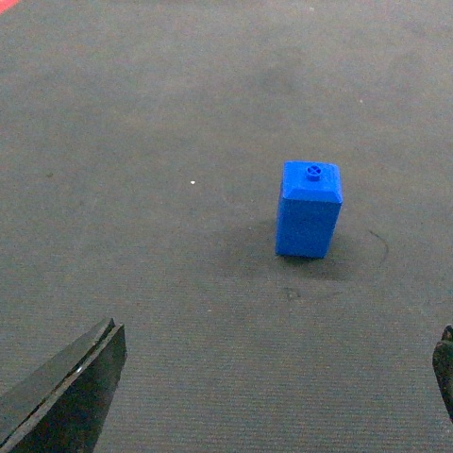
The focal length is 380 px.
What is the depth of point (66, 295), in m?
0.295
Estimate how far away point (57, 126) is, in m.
0.456
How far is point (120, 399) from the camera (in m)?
0.244
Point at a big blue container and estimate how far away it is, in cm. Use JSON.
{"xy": [310, 207], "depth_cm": 28.4}
